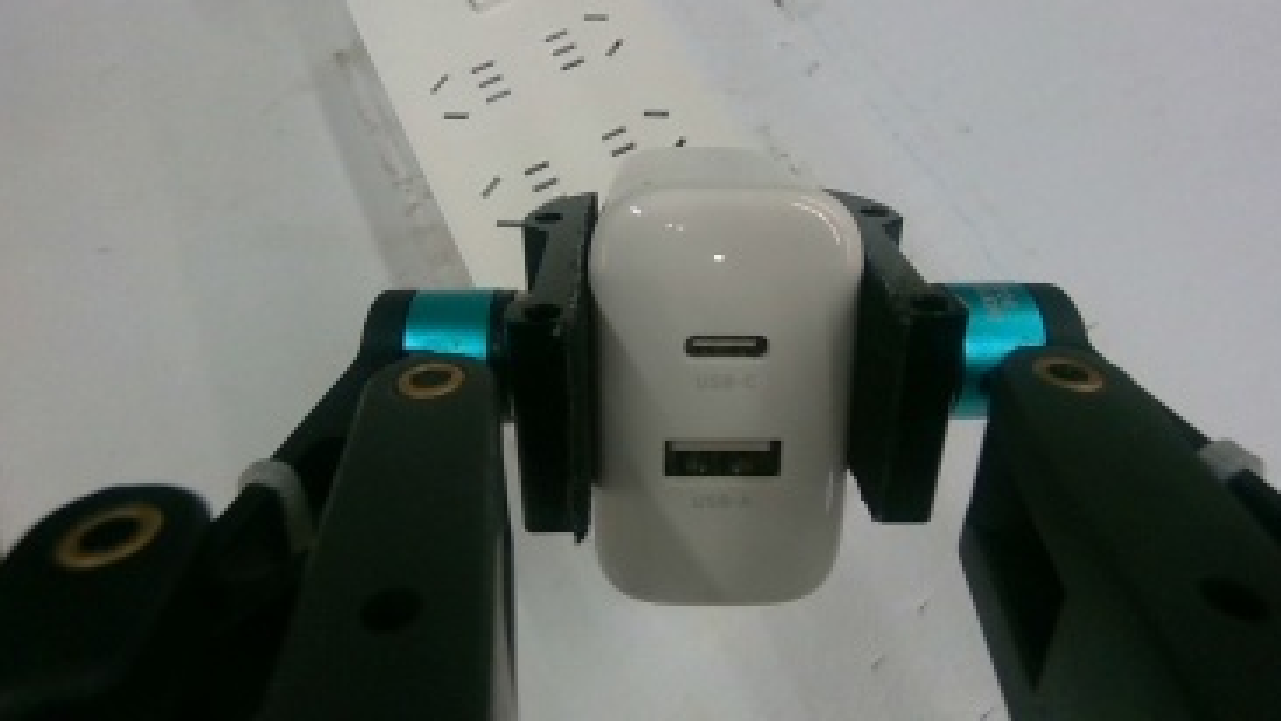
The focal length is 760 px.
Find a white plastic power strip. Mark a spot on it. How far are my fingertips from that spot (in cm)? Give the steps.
Where the fingertips would meet: at (703, 344), depth ≈ 11.2 cm
White plastic power strip: at (512, 54), depth ≈ 23.9 cm
Ahead = object depth − fingertip depth = 23.9 − 11.2 = 12.7 cm
Right of the fingertips ≈ -5.0 cm
Down from the fingertips ≈ -8.4 cm
Distance = √(ahead² + right² + down²) = √(12.7² + (-5.0)² + (-8.4)²) = 16.0 cm
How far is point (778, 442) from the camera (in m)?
0.098
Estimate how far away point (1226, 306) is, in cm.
22.9
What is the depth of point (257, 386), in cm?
23.0
